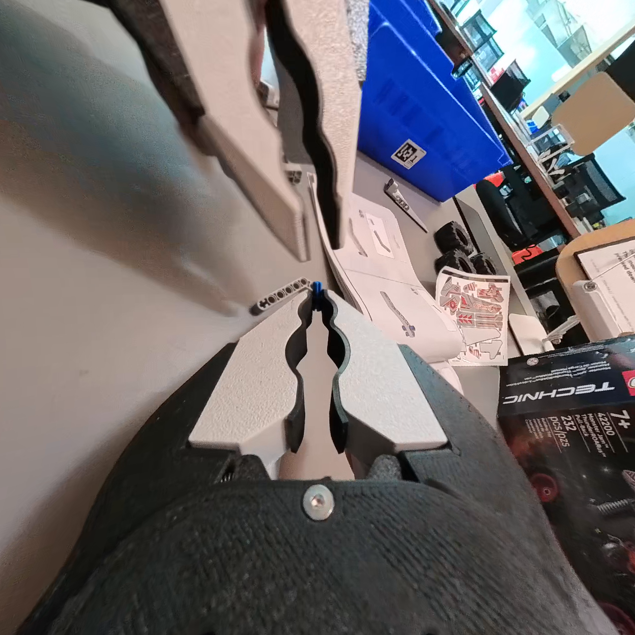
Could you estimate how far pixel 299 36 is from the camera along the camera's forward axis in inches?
3.69

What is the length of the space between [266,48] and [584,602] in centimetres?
42.1

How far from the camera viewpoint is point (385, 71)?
26.2cm

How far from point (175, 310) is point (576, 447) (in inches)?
13.29

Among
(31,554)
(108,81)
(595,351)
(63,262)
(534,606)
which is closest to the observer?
(534,606)

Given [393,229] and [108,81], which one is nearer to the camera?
[108,81]

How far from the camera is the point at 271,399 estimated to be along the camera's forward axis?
0.075 metres

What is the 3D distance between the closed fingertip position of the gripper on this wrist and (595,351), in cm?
30.6

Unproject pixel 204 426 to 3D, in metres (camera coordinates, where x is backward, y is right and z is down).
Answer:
(-0.067, -0.029, 0.027)

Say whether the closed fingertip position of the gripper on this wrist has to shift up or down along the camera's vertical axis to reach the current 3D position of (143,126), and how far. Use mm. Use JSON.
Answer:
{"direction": "up", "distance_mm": 107}

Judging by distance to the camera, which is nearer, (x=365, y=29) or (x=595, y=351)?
(x=365, y=29)

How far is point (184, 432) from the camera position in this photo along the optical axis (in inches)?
2.59

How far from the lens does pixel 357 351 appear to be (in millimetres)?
92

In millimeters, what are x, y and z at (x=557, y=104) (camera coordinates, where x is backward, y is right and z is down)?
(-4447, 3999, -3563)

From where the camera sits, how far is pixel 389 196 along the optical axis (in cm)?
34.6

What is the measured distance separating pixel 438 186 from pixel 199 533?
489 millimetres

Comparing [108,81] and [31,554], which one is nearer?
[31,554]

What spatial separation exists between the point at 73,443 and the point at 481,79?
21.297ft

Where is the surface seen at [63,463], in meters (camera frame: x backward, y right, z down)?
(-0.095, -0.091, 0.052)

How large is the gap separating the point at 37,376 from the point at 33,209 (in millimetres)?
76

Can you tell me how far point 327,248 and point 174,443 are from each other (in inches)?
7.35

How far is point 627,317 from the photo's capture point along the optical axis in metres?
0.305

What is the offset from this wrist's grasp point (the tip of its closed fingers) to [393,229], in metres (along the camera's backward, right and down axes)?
(-0.161, 0.090, -0.089)

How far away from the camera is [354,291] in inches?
7.85

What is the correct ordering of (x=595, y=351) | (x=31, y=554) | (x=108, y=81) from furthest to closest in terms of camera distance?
(x=595, y=351), (x=108, y=81), (x=31, y=554)

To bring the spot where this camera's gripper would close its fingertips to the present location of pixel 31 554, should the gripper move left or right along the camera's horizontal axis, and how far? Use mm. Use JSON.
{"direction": "left", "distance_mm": 90}

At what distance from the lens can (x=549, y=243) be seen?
252.5 centimetres
